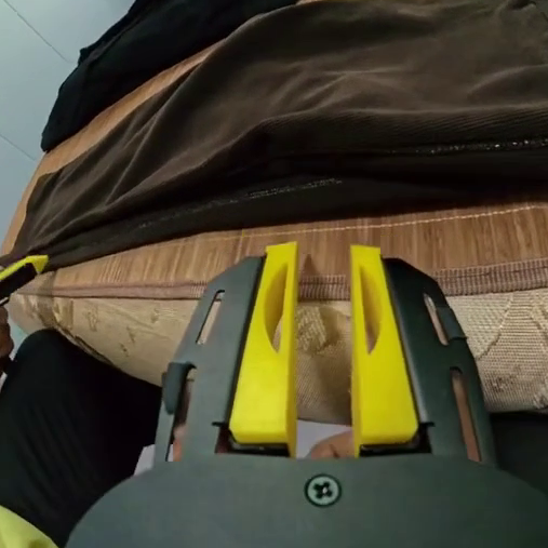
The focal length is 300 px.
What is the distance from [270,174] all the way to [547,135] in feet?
0.614

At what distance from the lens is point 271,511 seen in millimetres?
44

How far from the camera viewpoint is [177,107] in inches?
12.27

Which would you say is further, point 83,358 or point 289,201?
point 83,358

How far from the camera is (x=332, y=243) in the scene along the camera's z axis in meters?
0.202

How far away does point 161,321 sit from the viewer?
0.270m

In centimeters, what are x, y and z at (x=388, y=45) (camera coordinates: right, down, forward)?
(10.3, -22.4, 22.7)

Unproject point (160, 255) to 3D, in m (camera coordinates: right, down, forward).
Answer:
(-0.113, -0.017, 0.290)

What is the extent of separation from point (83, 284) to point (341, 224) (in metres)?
0.350

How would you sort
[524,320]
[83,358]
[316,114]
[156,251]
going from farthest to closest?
1. [83,358]
2. [156,251]
3. [316,114]
4. [524,320]

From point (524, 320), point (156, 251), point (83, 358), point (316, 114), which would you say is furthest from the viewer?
point (83, 358)

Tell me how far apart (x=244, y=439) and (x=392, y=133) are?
172mm

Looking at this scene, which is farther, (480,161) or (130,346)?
(130,346)

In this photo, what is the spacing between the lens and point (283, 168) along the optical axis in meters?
0.212

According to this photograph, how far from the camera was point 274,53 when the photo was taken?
0.282 meters

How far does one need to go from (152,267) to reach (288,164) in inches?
6.69

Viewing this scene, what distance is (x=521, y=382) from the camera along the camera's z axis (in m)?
0.123

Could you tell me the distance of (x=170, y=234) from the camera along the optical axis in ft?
0.937

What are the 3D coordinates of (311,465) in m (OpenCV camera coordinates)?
(0.006, 0.036, 0.050)

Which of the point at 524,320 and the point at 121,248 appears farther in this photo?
the point at 121,248

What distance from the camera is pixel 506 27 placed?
0.157m

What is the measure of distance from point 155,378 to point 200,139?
0.258 m

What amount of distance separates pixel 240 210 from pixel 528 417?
0.848ft
